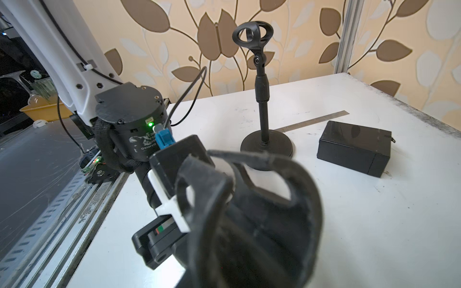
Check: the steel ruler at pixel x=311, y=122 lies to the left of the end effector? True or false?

False

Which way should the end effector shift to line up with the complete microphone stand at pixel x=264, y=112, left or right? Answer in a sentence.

From the hand's current position, the complete microphone stand at pixel x=264, y=112 is to the right.

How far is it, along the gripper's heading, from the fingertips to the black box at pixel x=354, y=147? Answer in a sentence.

Along the gripper's pointing direction, the black box at pixel x=354, y=147 lies ahead of the fingertips by 17.5 cm.

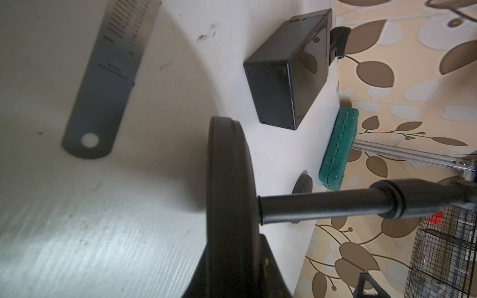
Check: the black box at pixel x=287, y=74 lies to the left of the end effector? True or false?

False

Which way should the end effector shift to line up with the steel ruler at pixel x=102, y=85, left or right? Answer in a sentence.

From the hand's current position, the steel ruler at pixel x=102, y=85 is to the left.

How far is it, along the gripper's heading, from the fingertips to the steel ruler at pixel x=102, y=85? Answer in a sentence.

Along the gripper's pointing direction, the steel ruler at pixel x=102, y=85 lies ahead of the fingertips by 2.5 cm.

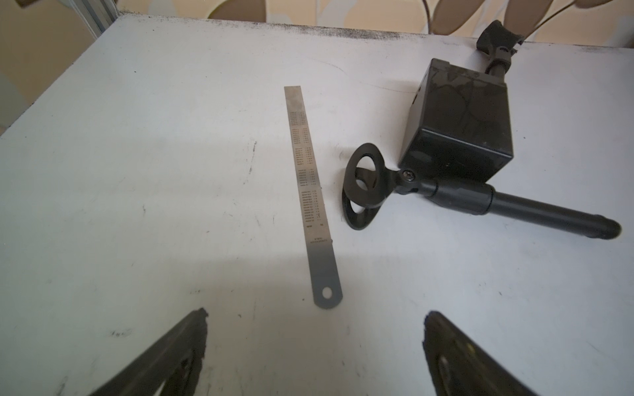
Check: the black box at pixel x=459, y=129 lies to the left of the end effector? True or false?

False

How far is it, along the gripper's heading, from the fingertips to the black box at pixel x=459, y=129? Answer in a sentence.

Along the gripper's pointing direction, the black box at pixel x=459, y=129 lies ahead of the fingertips by 11.1 cm.

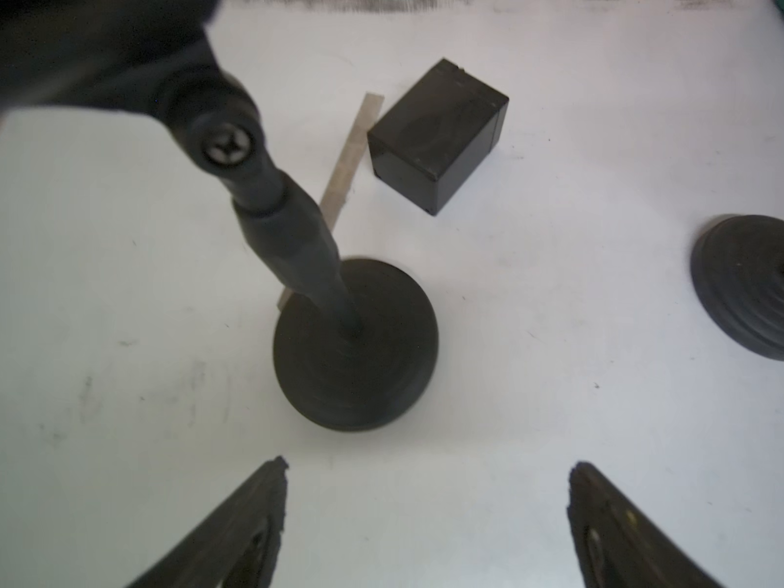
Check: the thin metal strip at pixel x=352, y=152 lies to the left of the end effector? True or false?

True

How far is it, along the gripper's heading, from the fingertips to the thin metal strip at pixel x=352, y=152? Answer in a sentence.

Along the gripper's pointing direction, the thin metal strip at pixel x=352, y=152 lies ahead of the fingertips by 26.1 cm.

